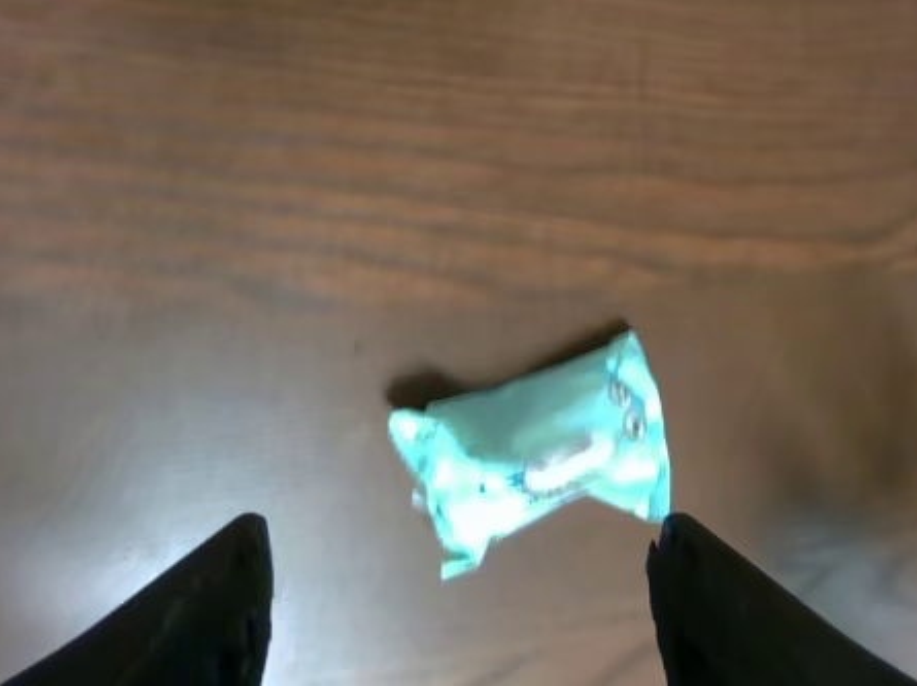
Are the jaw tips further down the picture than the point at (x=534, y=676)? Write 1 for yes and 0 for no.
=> 0.
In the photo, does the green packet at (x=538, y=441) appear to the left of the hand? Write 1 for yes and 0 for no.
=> 0
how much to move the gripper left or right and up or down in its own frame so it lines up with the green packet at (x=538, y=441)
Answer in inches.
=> Right by 1 inch and down by 4 inches.
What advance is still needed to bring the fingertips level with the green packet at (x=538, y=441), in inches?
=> 6 inches.
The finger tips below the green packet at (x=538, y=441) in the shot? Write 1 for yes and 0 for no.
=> 1.
